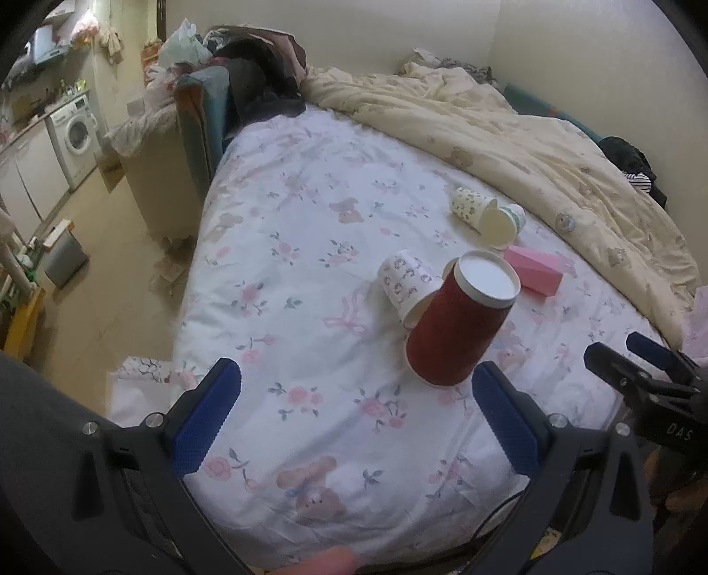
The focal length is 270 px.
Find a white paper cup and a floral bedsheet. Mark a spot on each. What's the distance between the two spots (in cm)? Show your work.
White paper cup: at (409, 282), depth ≈ 28.2 cm
Floral bedsheet: at (332, 448), depth ≈ 20.3 cm
Gap in the image plane ≈ 16.2 cm
Depth gap = 28.2 − 20.3 = 7.9 cm
Total distance = √(gap in the image plane² + depth gap²) = √(16.2² + 7.9²) = 18.0 cm
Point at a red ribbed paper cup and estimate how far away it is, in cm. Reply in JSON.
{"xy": [468, 310], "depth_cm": 19.8}
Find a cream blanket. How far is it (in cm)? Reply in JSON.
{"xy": [542, 162], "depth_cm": 59.2}
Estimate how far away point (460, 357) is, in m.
0.228
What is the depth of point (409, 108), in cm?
65.4
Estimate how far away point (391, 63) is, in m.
1.220
